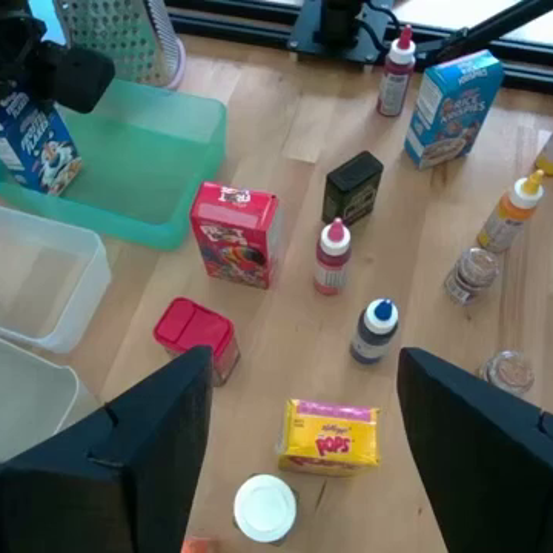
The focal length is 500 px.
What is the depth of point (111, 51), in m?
0.63
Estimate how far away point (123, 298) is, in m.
0.56
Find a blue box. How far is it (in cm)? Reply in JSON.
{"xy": [452, 105], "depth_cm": 52.5}
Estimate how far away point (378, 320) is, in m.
0.42
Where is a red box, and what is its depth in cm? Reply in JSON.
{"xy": [234, 232], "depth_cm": 46.0}
